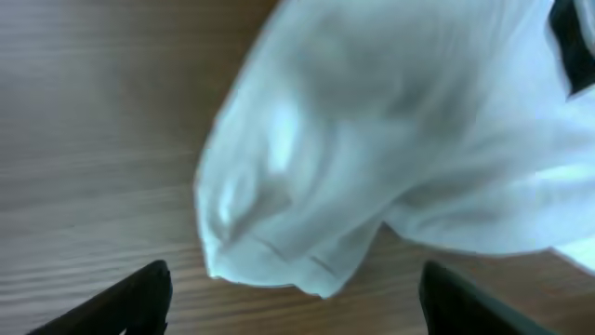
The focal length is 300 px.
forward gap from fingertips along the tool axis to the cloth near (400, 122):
3.6 in
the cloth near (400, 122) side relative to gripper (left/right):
Right
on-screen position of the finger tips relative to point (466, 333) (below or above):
Above
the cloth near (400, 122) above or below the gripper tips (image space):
Above
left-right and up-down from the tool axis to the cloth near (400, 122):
Right: 2.2 in / up: 0.9 in
